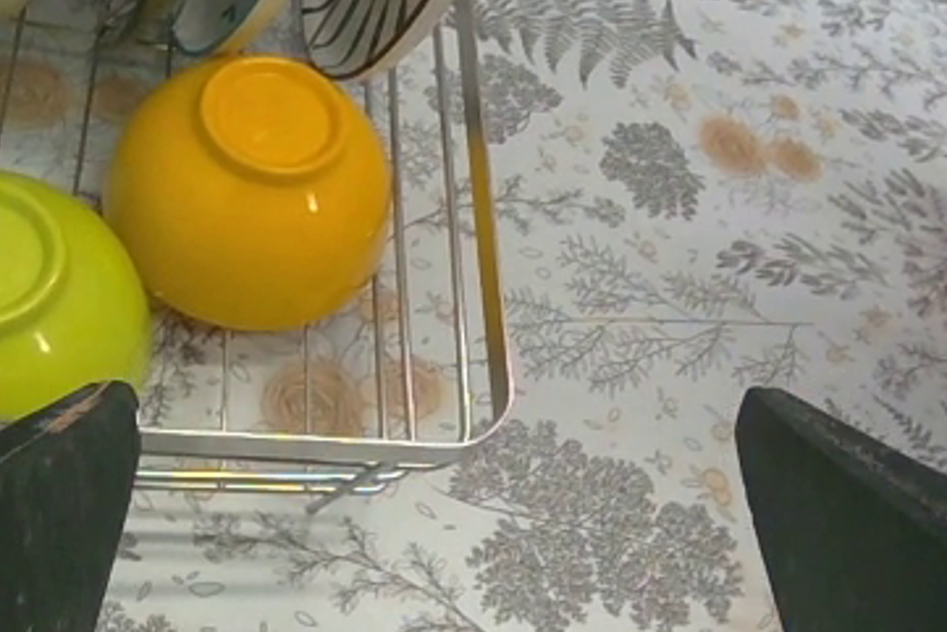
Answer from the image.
Q1. is a 0.05 m opening between the fingers wide enough for the orange-yellow bowl at <247, 187>? Reply YES or NO.
A1. NO.

Q2. If someone slid the rack at <352, 402> over to the orange-yellow bowl at <247, 187>, would it travel up or down in the frame?
A2. Up.

